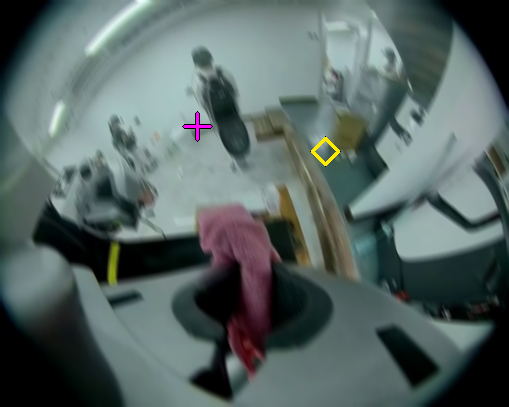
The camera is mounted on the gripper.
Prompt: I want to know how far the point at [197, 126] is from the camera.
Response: 256 cm.

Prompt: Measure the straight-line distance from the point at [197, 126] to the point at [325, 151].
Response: My estimate is 291 cm.

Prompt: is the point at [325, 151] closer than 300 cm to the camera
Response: Yes

